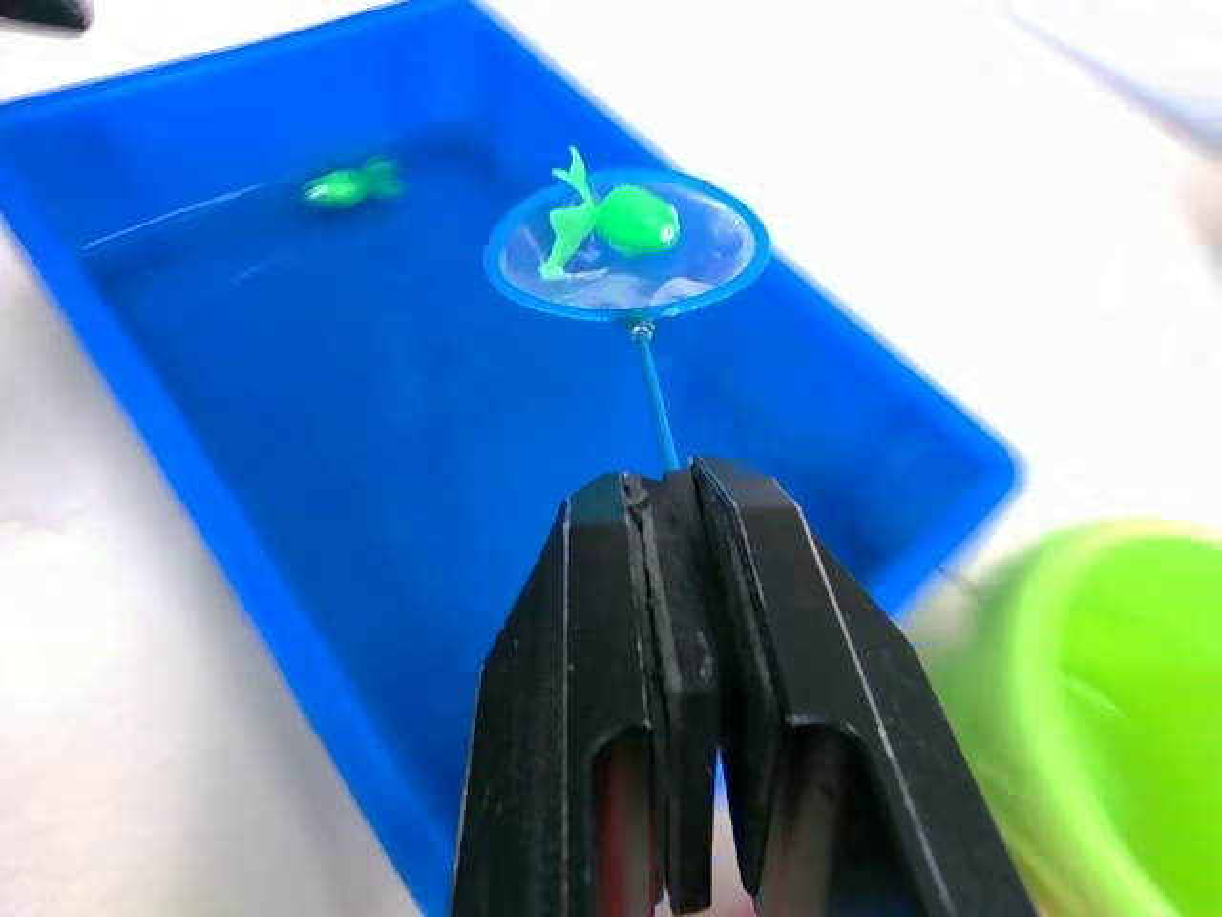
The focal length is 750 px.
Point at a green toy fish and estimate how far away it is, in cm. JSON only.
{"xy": [634, 220], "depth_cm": 19.4}
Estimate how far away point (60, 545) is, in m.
0.237
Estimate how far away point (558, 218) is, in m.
0.204
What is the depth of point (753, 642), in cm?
6.2
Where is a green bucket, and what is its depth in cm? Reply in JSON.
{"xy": [1083, 692], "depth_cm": 22.2}
